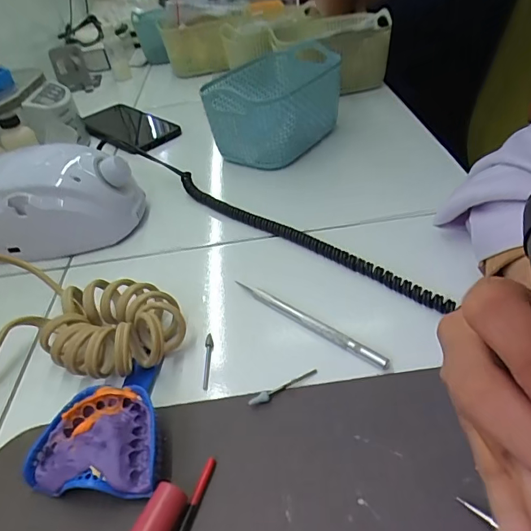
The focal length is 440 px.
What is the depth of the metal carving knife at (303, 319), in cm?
31.3
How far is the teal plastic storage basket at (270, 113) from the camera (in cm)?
53.8
